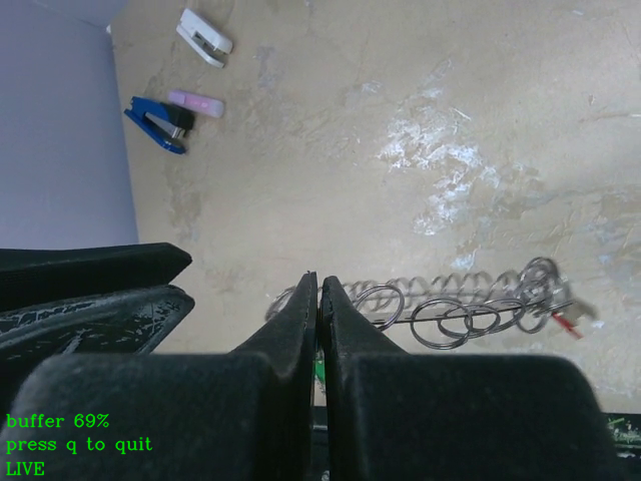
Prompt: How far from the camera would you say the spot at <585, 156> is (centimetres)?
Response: ~31.9 cm

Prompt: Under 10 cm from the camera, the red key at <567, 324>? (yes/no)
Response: no

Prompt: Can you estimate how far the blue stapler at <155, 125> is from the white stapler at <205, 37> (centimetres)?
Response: ~16.7 cm

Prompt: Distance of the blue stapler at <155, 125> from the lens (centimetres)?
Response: ~62.4 cm

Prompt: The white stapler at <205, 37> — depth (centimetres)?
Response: ~53.9 cm

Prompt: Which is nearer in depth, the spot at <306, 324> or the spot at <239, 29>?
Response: the spot at <306, 324>

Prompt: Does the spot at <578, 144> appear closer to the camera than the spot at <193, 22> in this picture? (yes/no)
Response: yes

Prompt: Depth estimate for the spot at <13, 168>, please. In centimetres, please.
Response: ~58.7 cm

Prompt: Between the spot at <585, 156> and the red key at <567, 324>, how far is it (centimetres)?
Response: ~14.0 cm

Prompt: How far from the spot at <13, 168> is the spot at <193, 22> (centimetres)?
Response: ~35.0 cm

